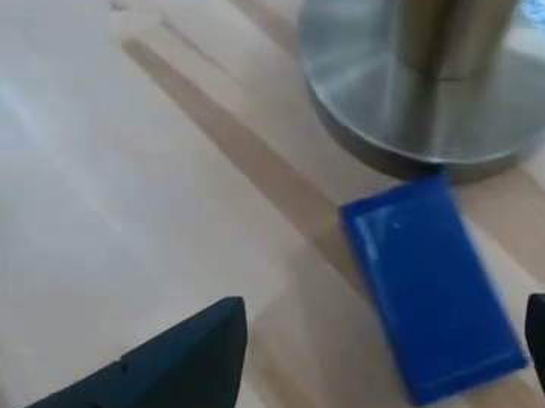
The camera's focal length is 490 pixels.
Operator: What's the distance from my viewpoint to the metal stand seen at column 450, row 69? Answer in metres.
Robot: 0.147 metres from the camera.
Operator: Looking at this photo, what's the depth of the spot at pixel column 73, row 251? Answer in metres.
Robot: The depth is 0.168 metres.
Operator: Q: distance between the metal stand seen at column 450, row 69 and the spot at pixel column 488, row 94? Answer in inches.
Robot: Roughly 0.6 inches.
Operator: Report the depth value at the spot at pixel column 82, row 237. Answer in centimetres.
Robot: 16.9 centimetres from the camera.
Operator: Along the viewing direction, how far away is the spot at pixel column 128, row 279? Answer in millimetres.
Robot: 162 millimetres.
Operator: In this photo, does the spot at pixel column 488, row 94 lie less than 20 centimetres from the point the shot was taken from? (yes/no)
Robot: yes
